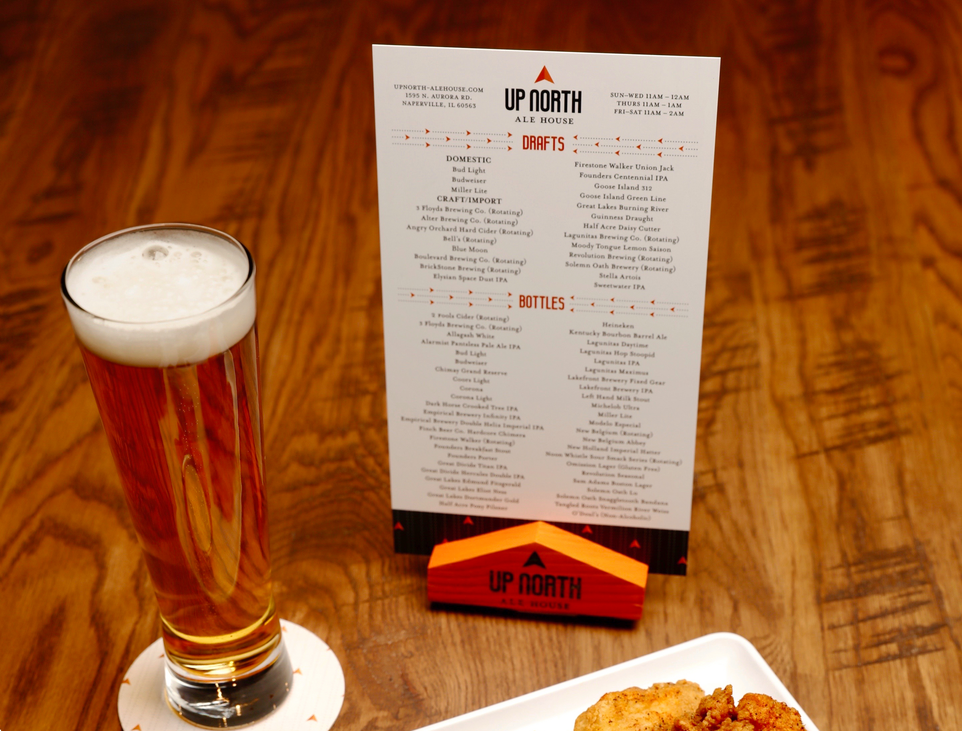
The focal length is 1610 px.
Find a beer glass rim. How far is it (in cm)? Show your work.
Pixel: (151, 227)
Edge pixels: (60, 277), (253, 262)
Apparent span = √((253 - 60)² + (277 - 262)²) = 194 px
Real span ≈ 7.5 cm
Depth = focal length · real span / apparent span = 1610 · 7.5 / 194 = 62.2 cm
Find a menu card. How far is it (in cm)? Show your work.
Pixel: (542, 291)
Edge pixels: (539, 53), (554, 522)
Apparent span = √((554 - 539)² + (522 - 53)²) = 469 px
Real span ≈ 19.8 cm
Depth = focal length · real span / apparent span = 1610 · 19.8 / 469 = 68.0 cm
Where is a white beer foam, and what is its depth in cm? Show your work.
Pixel: (161, 295)
Edge pixels: (66, 299), (253, 291)
Apparent span = √((253 - 66)² + (299 - 291)²) = 187 px
Real span ≈ 7.1 cm
Depth = focal length · real span / apparent span = 1610 · 7.1 / 187 = 61.1 cm
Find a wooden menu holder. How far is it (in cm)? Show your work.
Pixel: (537, 574)
Edge pixels: (429, 564), (645, 582)
Apparent span = √((645 - 429)² + (582 - 564)²) = 217 px
Real span ≈ 9.5 cm
Depth = focal length · real span / apparent span = 1610 · 9.5 / 217 = 70.5 cm
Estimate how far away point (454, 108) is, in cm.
65.5
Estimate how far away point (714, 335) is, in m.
0.878
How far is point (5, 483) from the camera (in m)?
0.784
